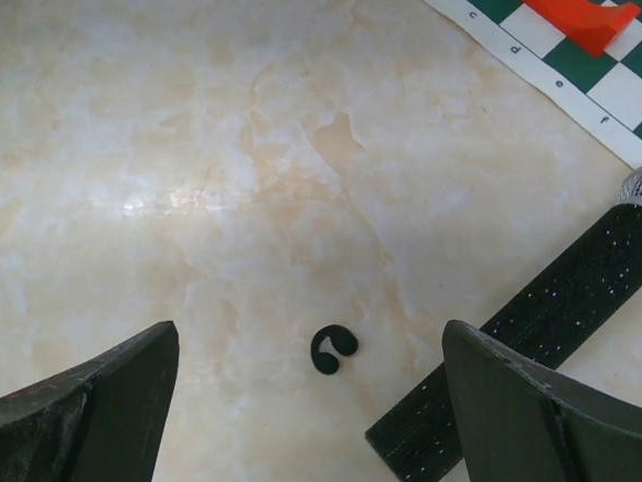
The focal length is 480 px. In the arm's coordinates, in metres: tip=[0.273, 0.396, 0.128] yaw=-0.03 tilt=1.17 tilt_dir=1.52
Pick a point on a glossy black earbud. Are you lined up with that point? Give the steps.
Glossy black earbud: at (344, 341)
Where the gripper would land if it went straight down: (302, 368)
Gap right in the picture ≈ 0.022 m
Gap up in the picture ≈ 0.013 m
Picture right, in the arm's axes = (cos(yaw), sin(yaw)) = (cos(-0.03), sin(-0.03)) = (1.000, -0.030)
Picture up, in the arm's axes = (-sin(yaw), cos(yaw)) = (0.030, 1.000)
Move = gap right · picture right + gap up · picture up = 0.022 · (1.000, -0.030) + 0.013 · (0.030, 1.000) = (0.022, 0.012) m
Target = tip + move = (0.273, 0.396) + (0.022, 0.012) = (0.295, 0.408) m
Distance to move = √(0.022² + 0.012²) = 0.025 m
Lined up (within 0.02 m)? 0.025 ≥ 0.02, so no
